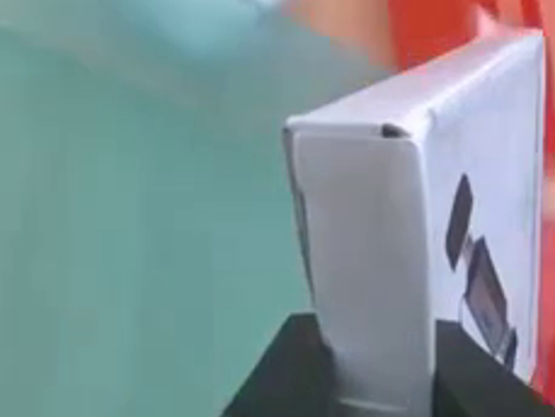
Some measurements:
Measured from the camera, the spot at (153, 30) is 29 cm away.
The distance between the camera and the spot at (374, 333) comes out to 9 cm.
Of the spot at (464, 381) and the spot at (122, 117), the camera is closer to the spot at (464, 381).
